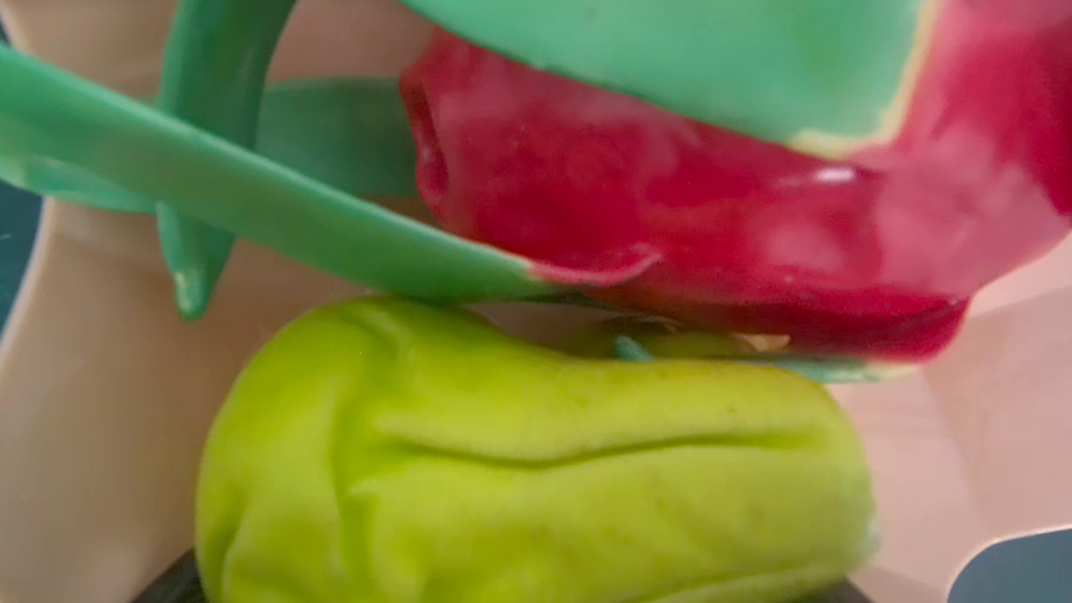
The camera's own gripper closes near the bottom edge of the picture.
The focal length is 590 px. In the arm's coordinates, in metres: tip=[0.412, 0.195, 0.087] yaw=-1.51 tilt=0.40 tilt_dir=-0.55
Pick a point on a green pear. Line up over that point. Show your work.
Green pear: at (523, 519)
Going straight down, the gripper lands at: (506, 599)
Offset right in the picture ≈ -0.004 m
Offset up in the picture ≈ 0.026 m
Picture right, in the arm's axes = (cos(yaw), sin(yaw)) = (cos(-1.51), sin(-1.51)) = (0.061, -0.998)
Picture up, in the arm's axes = (-sin(yaw), cos(yaw)) = (0.998, 0.061)
Move = offset right × picture right + offset up × picture up = -0.004 × (0.061, -0.998) + 0.026 × (0.998, 0.061) = (0.026, 0.006) m
New position = tip + move = (0.412, 0.195) + (0.026, 0.006) = (0.438, 0.201) m
Distance to move = √(0.026² + 0.006²) = 0.027 m
Lined up before moving (within 0.02 m)? 0.027 ≥ 0.02, so no
